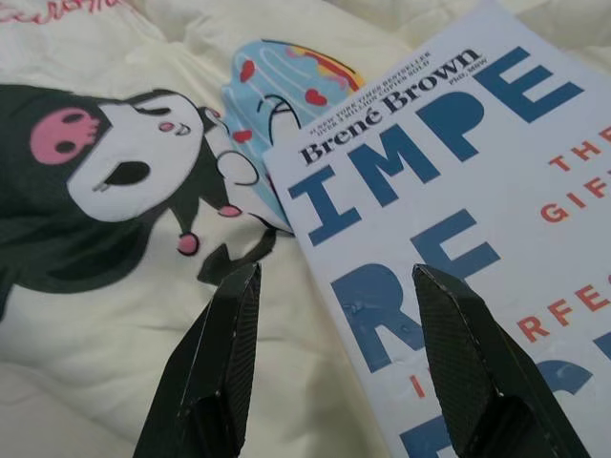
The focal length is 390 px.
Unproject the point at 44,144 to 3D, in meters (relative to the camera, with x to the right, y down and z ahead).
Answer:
(-0.143, -0.045, 0.212)

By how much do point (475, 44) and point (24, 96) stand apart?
26.2cm

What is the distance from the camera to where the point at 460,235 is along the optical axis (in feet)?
0.482

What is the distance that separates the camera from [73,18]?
1.069ft

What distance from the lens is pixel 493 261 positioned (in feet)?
0.449

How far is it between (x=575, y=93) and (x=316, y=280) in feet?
0.427

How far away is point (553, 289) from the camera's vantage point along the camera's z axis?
12.5 centimetres

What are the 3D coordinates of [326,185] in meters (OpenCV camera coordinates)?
(0.009, -0.020, 0.184)

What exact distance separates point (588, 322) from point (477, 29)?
0.151 meters

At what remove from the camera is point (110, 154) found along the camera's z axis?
202 mm

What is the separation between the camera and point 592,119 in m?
0.151

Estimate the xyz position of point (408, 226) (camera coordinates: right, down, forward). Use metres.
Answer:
(0.041, 0.000, 0.157)

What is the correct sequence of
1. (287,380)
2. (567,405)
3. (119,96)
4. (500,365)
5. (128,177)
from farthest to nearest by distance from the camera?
(119,96)
(128,177)
(287,380)
(567,405)
(500,365)

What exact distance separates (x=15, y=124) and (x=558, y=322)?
0.280 meters

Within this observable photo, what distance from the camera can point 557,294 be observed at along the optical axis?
0.124 m

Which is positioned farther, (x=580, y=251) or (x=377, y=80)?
(x=377, y=80)

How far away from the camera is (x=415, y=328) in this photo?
0.136 m

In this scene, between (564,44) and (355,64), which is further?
(355,64)

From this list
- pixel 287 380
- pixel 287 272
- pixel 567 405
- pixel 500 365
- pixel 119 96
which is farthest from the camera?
pixel 119 96

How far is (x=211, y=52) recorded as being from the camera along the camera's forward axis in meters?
0.268

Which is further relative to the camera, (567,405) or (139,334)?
(139,334)

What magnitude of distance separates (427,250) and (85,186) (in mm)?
164
